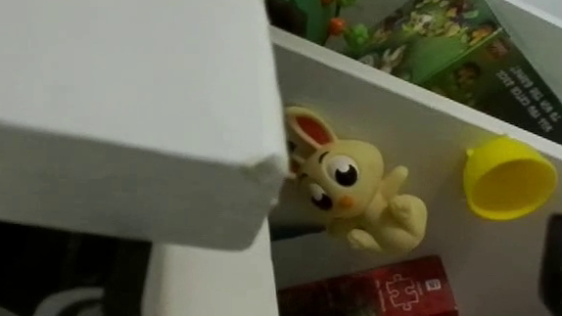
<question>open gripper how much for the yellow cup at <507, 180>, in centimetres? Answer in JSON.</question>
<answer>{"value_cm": 6.5}</answer>
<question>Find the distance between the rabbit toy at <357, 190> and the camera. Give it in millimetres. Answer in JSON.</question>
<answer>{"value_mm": 466}</answer>
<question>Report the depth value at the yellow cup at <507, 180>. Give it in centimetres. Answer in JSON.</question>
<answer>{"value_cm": 49.3}</answer>
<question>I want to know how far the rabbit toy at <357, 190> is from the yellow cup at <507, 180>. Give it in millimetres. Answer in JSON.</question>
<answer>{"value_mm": 111}</answer>
